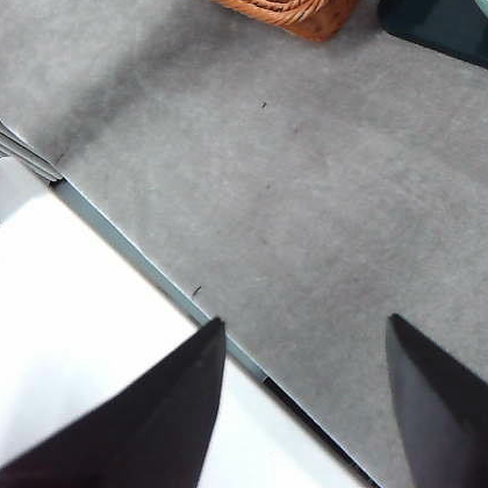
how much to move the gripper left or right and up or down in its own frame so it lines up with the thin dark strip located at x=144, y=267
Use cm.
You'd move 12.4 cm left and 11.9 cm down.
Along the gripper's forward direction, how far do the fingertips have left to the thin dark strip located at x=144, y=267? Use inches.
10.2 in.
